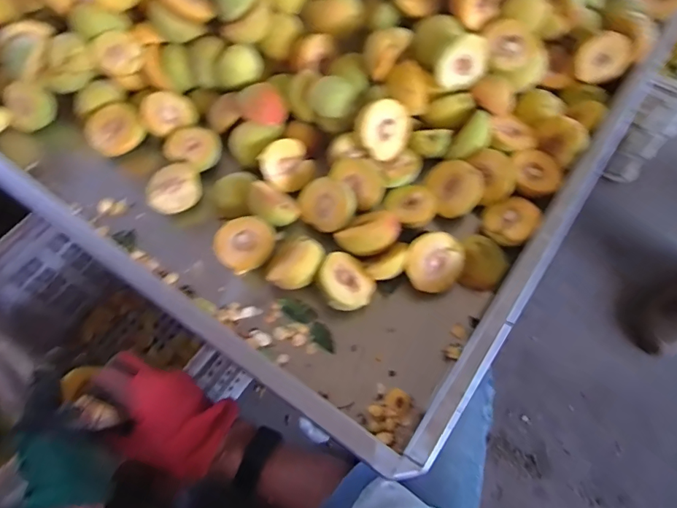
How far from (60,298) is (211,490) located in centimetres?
42.4

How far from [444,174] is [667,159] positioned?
135.8 cm

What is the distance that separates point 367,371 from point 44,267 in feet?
1.880

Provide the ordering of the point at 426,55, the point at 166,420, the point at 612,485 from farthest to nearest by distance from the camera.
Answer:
1. the point at 612,485
2. the point at 426,55
3. the point at 166,420

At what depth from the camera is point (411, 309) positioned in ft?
1.635

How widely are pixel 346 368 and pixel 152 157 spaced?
36.9 cm

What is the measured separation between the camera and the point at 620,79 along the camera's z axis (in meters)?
0.591

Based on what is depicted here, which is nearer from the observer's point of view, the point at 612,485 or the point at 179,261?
the point at 179,261

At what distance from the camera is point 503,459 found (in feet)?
2.570

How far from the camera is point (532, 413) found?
0.820 m

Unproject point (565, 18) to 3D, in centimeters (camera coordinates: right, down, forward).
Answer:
(28.3, -29.4, 57.1)

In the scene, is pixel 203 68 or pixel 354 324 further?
pixel 203 68

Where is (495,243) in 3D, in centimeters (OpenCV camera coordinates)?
(17.4, -1.2, 50.6)

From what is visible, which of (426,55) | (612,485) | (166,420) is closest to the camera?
(166,420)

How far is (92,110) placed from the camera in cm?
57.8

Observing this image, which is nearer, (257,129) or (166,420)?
(166,420)

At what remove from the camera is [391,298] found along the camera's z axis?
1.651 ft

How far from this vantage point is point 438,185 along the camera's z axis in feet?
1.748

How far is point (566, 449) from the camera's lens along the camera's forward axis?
0.765 metres

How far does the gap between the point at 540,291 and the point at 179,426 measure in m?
0.764

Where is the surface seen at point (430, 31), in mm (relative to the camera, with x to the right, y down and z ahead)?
(107, -259, 531)

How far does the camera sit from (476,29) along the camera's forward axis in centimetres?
54.6
